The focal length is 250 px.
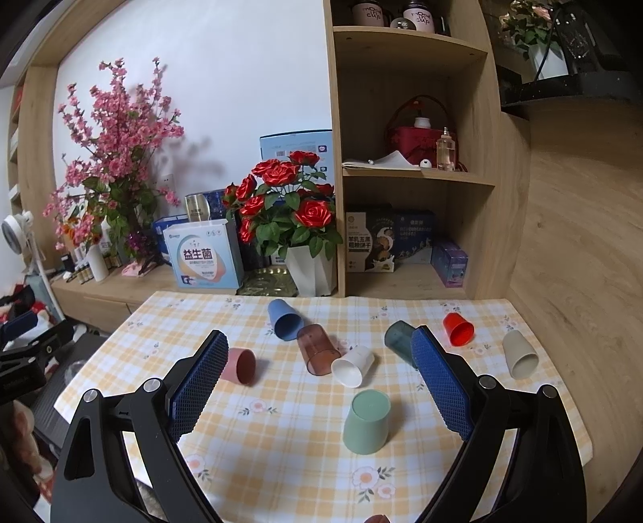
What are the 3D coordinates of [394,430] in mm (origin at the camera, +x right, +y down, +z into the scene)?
(127, 267, 332)

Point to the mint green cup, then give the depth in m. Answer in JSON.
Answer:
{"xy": [368, 422], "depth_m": 0.264}

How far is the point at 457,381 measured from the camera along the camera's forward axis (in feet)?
0.231

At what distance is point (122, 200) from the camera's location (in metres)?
0.849

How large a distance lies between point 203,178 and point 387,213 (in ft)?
2.568

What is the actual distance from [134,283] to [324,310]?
915 millimetres

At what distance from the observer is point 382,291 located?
0.774 m

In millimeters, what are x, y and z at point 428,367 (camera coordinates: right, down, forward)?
(46, 42, 91)

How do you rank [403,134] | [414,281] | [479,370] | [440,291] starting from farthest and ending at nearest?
[414,281]
[440,291]
[403,134]
[479,370]

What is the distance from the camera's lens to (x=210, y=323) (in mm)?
628

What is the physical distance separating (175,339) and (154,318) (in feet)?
0.523

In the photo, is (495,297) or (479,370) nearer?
(479,370)

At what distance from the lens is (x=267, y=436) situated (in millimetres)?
338

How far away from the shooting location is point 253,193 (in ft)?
1.949

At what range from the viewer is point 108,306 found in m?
0.854

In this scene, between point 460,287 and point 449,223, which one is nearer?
point 460,287

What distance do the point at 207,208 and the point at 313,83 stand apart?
618 mm

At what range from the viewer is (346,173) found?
21.58 inches
